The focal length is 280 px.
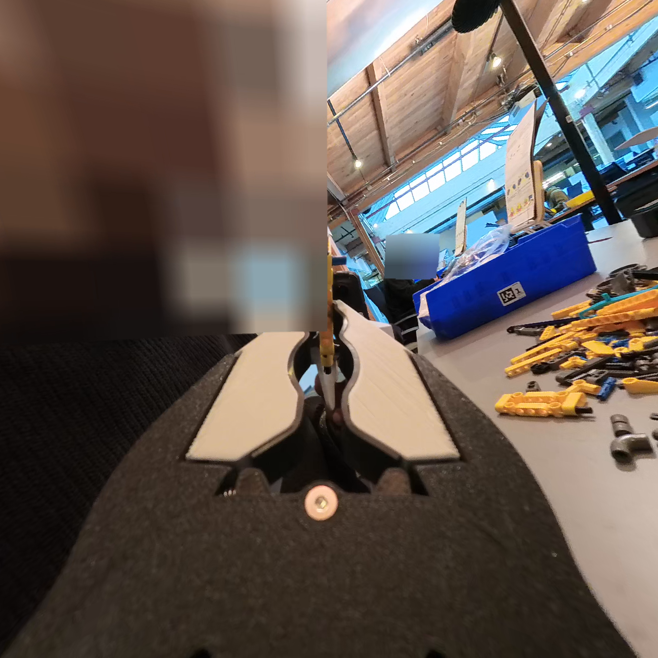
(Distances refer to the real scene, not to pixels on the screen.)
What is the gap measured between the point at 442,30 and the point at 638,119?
4571 mm

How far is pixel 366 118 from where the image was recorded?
445.7cm

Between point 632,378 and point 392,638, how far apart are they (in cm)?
24.7

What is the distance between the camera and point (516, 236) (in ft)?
4.433

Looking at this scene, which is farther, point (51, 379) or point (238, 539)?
point (51, 379)

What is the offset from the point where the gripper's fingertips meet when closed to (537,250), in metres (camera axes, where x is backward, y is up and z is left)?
(-0.325, 0.122, -0.361)

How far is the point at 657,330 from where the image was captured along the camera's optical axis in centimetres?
22.4

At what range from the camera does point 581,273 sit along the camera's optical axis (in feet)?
1.565

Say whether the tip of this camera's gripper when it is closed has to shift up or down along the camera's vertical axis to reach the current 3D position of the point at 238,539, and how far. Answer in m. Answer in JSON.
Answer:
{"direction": "down", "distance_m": 0.050}

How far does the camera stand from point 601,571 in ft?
0.360

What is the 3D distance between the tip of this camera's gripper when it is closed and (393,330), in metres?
0.089

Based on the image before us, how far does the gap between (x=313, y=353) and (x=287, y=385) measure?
0.075m

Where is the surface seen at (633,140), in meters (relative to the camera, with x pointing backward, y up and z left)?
(-2.252, 1.536, -2.484)

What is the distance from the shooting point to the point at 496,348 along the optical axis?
38.1cm

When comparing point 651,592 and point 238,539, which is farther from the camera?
point 651,592

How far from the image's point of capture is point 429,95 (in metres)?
4.690

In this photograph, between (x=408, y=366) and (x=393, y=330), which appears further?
(x=393, y=330)

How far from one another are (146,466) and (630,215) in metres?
0.817

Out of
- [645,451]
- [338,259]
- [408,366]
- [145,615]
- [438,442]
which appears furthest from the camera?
[338,259]

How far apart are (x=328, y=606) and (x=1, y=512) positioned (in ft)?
0.559

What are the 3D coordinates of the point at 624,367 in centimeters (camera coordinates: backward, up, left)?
(-20.6, -2.8, -22.0)

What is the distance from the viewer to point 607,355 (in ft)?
0.743

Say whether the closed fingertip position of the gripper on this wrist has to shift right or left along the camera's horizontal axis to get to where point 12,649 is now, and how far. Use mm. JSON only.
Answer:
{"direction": "left", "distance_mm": 46}

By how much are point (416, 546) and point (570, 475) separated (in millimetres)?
167

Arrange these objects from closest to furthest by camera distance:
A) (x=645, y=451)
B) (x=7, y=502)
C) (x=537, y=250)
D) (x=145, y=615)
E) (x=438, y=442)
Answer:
(x=145, y=615), (x=438, y=442), (x=7, y=502), (x=645, y=451), (x=537, y=250)

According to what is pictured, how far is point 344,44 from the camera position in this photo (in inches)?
79.77

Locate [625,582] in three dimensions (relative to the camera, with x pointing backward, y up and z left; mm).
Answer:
(-104, -95, -111)
